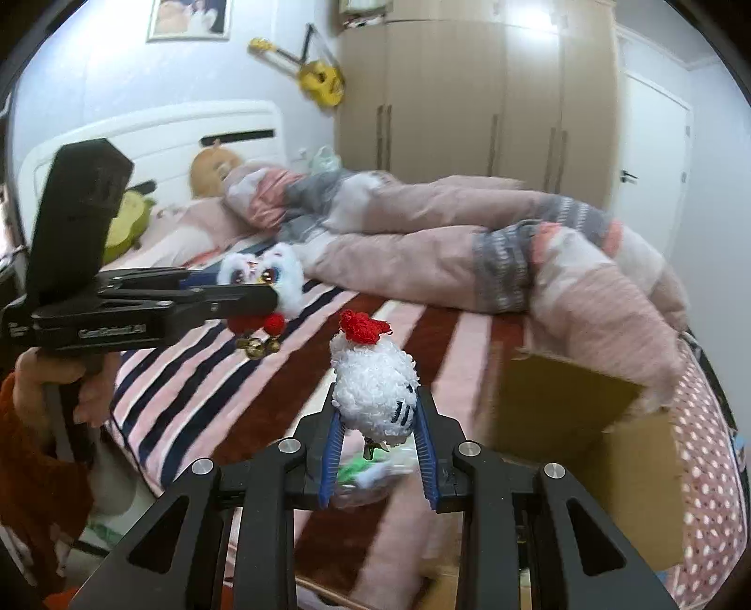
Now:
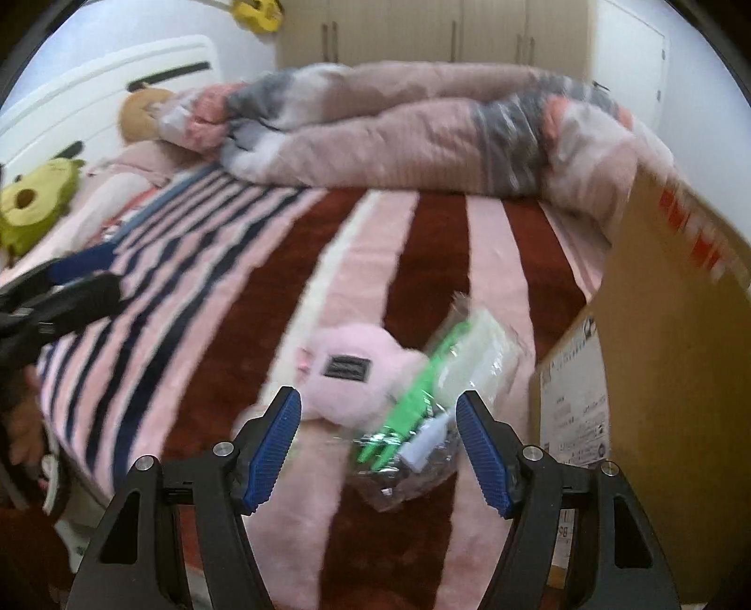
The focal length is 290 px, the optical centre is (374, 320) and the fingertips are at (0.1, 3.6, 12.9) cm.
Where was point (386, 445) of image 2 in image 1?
[348, 469]
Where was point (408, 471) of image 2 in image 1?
[358, 487]
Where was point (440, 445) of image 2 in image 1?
[380, 478]
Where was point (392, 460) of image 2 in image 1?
[350, 479]
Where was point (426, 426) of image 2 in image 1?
[373, 466]
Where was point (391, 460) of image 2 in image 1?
[350, 479]
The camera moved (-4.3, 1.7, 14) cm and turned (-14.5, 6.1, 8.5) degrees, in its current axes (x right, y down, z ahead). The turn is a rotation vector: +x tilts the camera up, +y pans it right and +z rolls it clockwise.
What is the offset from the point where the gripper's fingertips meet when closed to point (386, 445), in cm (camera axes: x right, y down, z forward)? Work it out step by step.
In image 1: (348, 469)
Lens distortion: too large to triangulate
Depth by eye ≈ 14.6 cm
Right of the camera ≈ 0.7 cm
Down from the camera ≈ 6.7 cm
Offset = (right, down, depth) - fingertips = (0.7, 6.7, 14.6) - (0.1, 3.6, 12.9) = (0.6, 3.1, 1.7) cm
Between the fingers? no
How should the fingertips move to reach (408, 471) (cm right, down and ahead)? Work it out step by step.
In image 1: (358, 487)
Lens distortion: too large to triangulate
Depth by eye ≈ 14.0 cm
Right of the camera ≈ 1.8 cm
Down from the camera ≈ 8.1 cm
Offset = (right, down, depth) - fingertips = (1.8, 8.1, 14.0) - (0.1, 3.6, 12.9) = (1.7, 4.5, 1.1) cm
Between the fingers? no
